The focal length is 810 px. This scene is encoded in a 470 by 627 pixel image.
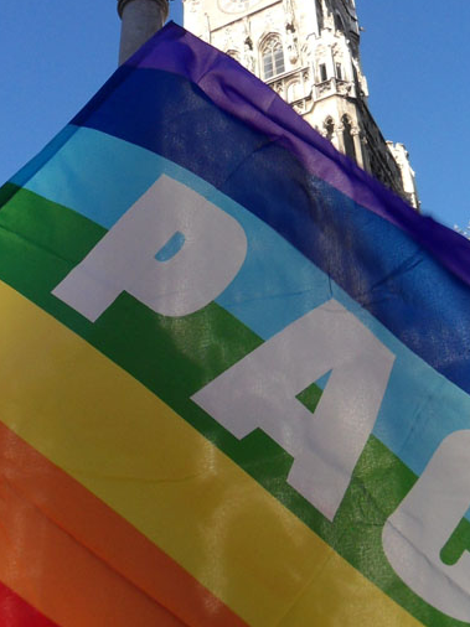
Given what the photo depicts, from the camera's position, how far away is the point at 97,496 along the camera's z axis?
14.7 ft

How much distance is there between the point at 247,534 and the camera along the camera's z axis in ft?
14.5

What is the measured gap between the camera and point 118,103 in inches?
241

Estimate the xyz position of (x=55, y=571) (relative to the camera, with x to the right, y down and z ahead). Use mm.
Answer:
(-936, 1346, 4258)

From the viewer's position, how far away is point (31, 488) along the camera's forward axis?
4484 mm

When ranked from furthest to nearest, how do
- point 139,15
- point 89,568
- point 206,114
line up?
point 139,15 > point 206,114 > point 89,568

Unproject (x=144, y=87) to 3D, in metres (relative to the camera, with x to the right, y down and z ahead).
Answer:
(-0.70, -1.75, 6.18)

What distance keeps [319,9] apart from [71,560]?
137 ft

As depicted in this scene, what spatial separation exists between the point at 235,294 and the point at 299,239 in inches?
26.4

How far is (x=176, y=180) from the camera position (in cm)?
568

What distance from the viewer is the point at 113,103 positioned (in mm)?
6142

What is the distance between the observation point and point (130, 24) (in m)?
10.2

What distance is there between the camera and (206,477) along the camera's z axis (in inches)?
180

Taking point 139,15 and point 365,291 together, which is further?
point 139,15

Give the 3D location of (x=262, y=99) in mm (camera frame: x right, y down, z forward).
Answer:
(213, -1667, 6225)

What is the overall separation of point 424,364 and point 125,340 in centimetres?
188

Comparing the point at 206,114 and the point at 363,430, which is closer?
the point at 363,430

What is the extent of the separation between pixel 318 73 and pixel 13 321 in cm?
3175

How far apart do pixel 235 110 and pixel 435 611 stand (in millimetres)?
3782

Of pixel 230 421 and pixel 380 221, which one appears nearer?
pixel 230 421

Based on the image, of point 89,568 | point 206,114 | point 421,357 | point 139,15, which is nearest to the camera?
point 89,568

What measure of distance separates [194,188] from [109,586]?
2.73 metres

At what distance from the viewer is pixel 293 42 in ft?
131
